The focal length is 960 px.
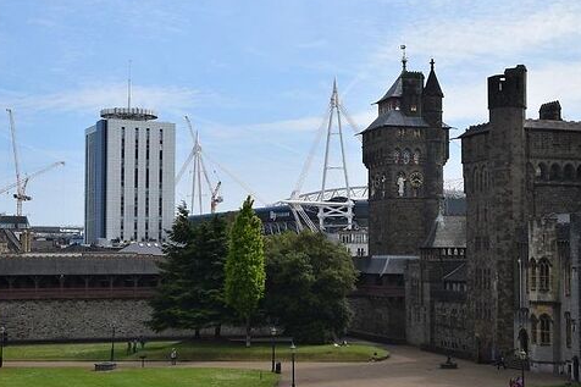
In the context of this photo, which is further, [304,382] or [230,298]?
[230,298]

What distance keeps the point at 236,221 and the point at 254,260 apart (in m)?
3.66

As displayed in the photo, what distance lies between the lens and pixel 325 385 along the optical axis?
60202 mm

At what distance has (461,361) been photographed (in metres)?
76.4

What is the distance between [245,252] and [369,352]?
506 inches

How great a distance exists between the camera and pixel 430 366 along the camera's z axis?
72123 mm

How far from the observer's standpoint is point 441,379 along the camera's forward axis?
210 feet

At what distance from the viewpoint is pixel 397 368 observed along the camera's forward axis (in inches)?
2792

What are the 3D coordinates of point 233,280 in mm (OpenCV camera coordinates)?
(-4607, 7053, 78036)

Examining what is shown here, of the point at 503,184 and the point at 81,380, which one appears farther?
the point at 503,184

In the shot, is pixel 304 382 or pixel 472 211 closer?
pixel 304 382

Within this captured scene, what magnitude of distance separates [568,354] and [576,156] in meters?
18.0

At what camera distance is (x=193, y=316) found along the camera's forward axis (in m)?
80.0

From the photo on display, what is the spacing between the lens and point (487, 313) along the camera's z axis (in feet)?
247

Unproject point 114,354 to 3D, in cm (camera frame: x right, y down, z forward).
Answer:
(-1399, 1279, 7657)

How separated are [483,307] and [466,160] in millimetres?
12246

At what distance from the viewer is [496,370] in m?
70.0

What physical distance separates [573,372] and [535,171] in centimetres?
1771

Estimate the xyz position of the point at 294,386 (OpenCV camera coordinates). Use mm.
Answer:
(261, 11487, 56995)

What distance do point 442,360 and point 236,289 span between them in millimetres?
17766

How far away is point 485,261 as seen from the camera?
248ft
